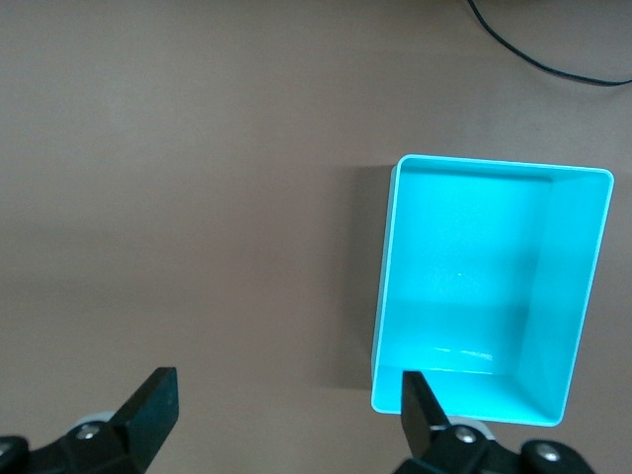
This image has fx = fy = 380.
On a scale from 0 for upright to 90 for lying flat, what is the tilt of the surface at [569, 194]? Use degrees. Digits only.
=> 1
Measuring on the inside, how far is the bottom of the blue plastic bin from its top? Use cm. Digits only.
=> 9.5
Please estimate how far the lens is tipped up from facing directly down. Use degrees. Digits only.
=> 10
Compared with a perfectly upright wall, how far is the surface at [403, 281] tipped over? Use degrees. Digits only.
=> 90
